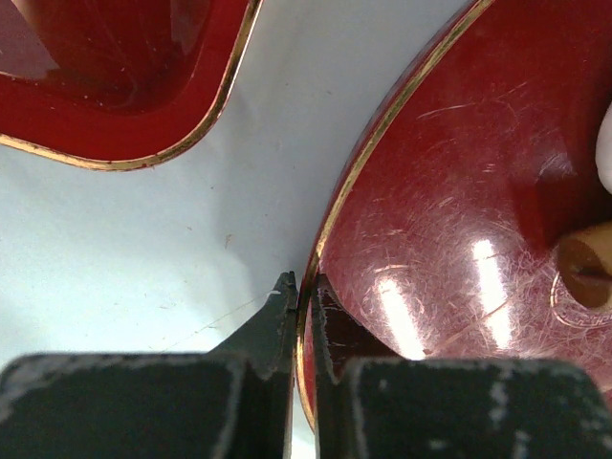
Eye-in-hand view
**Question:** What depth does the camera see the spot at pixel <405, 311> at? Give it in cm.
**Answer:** Roughly 16.9 cm from the viewpoint.

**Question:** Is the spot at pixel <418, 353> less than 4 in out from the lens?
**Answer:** no

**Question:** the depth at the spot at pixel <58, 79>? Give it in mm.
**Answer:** Depth: 105 mm.

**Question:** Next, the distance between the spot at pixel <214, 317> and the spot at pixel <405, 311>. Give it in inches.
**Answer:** They're about 3.0 in apart.

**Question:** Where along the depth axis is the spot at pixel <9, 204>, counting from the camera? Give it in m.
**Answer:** Approximately 0.121 m.

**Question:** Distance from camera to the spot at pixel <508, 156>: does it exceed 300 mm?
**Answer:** no

